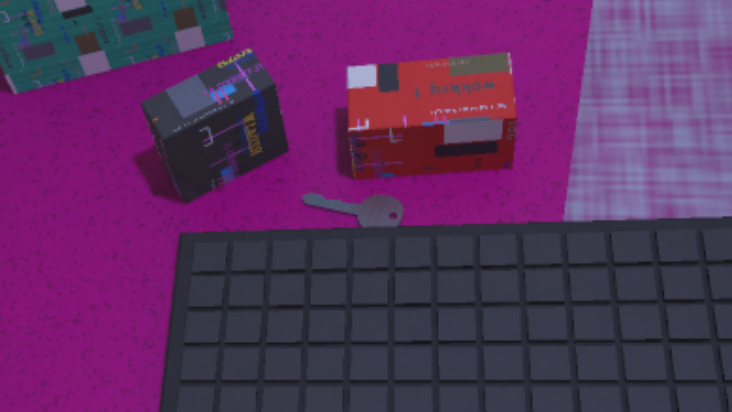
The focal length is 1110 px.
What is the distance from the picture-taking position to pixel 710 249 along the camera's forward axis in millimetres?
508

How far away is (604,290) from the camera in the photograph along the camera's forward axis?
0.499m

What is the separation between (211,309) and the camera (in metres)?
0.509

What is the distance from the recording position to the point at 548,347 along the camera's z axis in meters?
0.486

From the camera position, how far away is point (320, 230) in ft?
1.739

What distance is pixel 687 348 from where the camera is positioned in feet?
1.580
